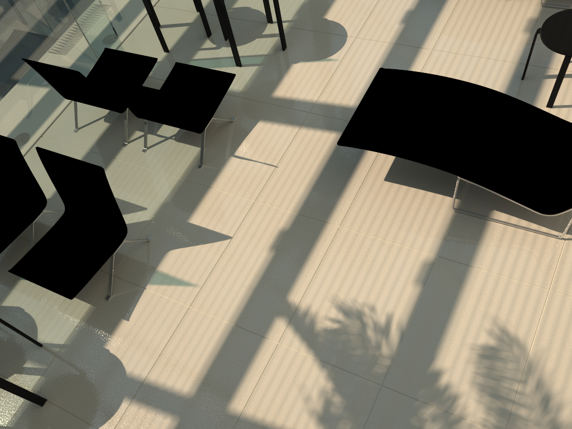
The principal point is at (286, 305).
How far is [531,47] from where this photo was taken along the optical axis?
4165 millimetres

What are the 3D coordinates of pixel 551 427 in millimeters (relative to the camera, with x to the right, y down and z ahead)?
(1678, 775, 3082)

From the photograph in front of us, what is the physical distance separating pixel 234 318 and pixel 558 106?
335 centimetres

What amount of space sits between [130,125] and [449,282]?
142 inches

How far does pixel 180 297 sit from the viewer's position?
3996mm

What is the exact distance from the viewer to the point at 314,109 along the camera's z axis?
15.5 ft

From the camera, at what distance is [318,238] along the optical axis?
159 inches

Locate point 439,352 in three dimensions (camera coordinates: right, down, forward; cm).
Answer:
(108, 33, 342)

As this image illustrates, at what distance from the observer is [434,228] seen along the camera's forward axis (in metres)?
3.89

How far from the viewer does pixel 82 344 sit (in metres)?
3.95

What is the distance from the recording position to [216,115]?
492cm

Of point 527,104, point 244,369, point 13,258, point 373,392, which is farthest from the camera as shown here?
point 13,258

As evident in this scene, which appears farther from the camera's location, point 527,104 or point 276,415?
point 527,104

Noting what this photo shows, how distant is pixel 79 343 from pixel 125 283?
61 cm

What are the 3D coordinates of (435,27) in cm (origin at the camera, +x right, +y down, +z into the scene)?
(153, -283, 497)

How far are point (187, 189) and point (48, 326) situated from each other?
171cm

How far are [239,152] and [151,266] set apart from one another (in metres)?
1.40

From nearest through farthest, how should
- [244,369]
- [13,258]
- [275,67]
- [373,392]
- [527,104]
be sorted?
[373,392] → [244,369] → [527,104] → [13,258] → [275,67]

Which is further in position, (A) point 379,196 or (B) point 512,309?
(A) point 379,196

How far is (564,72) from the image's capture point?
394 centimetres

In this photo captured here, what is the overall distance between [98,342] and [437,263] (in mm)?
2762

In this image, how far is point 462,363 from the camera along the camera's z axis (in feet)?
11.0

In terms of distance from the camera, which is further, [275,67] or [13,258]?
[275,67]
